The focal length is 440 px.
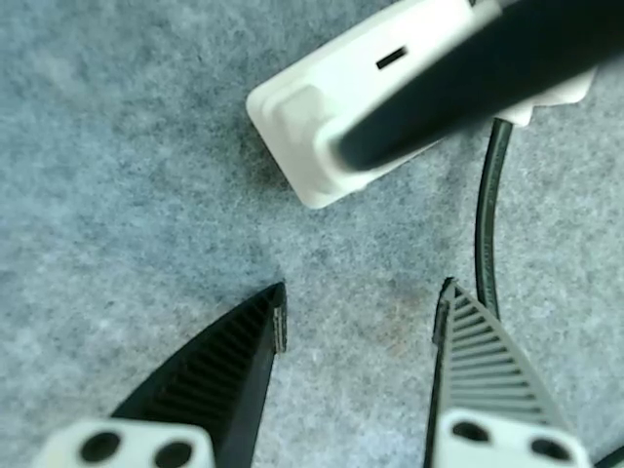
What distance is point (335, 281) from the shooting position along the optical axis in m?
0.123

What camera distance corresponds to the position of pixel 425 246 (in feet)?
0.417

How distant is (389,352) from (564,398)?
0.069 metres

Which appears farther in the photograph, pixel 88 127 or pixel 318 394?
pixel 318 394

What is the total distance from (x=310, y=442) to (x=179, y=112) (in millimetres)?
100

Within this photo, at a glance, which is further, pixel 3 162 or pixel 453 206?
pixel 453 206

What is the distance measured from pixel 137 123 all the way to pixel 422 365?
105 mm

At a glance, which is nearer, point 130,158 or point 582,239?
point 130,158

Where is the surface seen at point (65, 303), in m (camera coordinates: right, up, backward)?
(-0.060, -0.017, -0.108)

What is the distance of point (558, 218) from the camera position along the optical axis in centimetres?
13.5

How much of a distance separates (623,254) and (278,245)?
0.373ft

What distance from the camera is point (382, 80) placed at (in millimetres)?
89

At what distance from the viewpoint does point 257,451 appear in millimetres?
129

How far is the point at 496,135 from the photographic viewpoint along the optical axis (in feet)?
0.388

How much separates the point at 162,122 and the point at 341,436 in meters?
0.103

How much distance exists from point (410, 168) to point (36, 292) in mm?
100

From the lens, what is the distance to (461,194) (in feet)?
0.414

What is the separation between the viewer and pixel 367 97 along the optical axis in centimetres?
8.9

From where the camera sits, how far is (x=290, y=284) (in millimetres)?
120

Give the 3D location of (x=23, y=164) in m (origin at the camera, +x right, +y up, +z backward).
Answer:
(-0.065, 0.016, -0.100)

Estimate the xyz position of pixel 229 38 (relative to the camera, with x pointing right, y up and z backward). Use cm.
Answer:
(-1.9, 4.6, -10.4)
